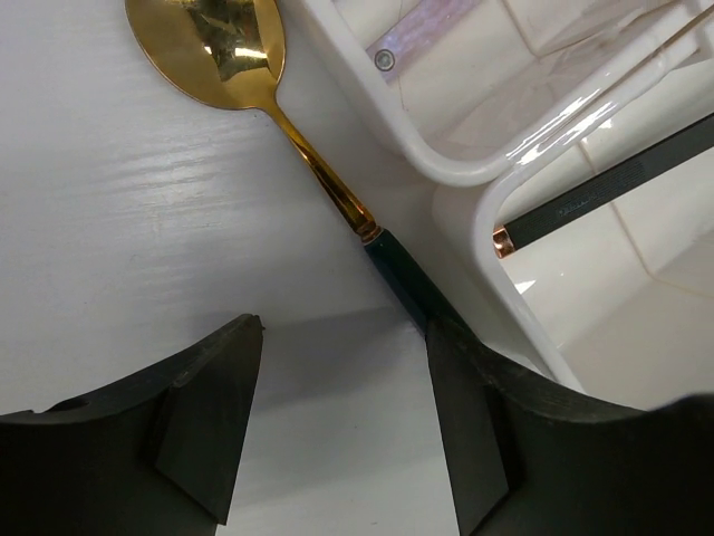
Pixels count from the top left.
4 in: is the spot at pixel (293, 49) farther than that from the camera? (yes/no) yes
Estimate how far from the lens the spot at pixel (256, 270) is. I'd estimate 14.9 cm.
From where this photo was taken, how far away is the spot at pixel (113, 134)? Roughly 13.2 cm.
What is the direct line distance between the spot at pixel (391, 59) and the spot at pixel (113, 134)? Around 8.8 cm, point to point.
